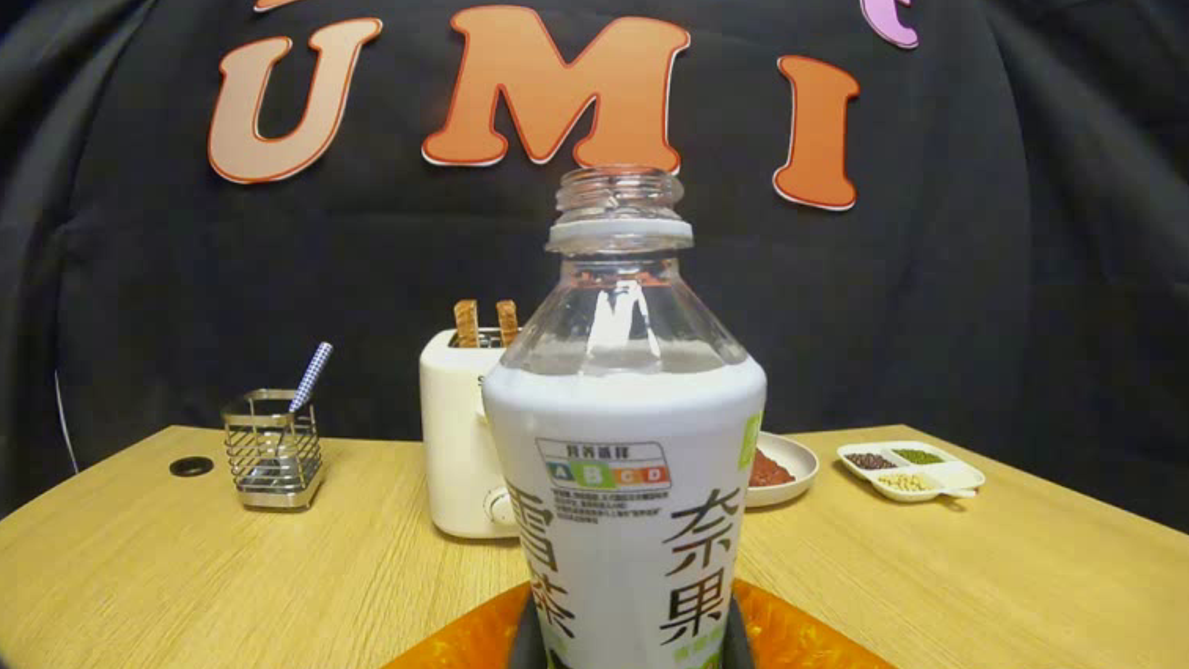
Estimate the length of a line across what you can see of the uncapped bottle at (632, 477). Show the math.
Physical size ≈ 4.7 cm
Endpoints: (513, 503), (756, 452)
Size in pixels = √((756 − 513)² + (503 − 452)²) = 248 px
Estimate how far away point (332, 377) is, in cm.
58.0
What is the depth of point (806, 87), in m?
0.645
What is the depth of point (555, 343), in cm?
9.0
